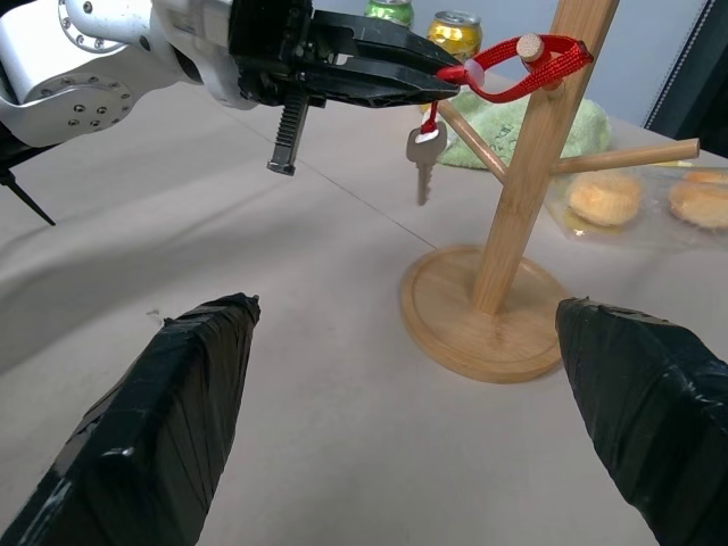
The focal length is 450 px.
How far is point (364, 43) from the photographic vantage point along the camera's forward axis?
0.644ft

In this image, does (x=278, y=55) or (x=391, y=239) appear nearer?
(x=278, y=55)

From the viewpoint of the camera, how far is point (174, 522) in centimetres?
6.3

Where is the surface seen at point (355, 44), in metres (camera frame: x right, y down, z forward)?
(0.000, -0.102, 0.198)

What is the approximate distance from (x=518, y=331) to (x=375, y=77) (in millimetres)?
191

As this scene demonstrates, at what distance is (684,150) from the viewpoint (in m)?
0.194

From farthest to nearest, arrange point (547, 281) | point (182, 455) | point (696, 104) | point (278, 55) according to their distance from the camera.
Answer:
point (696, 104), point (547, 281), point (278, 55), point (182, 455)

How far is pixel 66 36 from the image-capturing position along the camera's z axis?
222 mm

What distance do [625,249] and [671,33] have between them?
456 millimetres

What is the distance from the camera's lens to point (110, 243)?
0.358 m

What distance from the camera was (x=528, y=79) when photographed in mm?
185

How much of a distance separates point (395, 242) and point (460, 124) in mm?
147

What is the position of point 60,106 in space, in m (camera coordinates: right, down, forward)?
(-0.158, -0.089, 0.236)

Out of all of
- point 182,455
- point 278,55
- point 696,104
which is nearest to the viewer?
point 182,455

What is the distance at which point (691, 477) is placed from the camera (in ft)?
0.200

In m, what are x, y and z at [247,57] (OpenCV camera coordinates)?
(-0.047, -0.094, 0.193)

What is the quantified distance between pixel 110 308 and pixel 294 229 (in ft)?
0.502

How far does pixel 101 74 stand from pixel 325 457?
0.236m

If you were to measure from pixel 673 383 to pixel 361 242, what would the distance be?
0.319 m

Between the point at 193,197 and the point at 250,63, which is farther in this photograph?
the point at 193,197

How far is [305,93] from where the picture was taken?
21.3cm

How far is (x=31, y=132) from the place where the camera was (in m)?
0.243
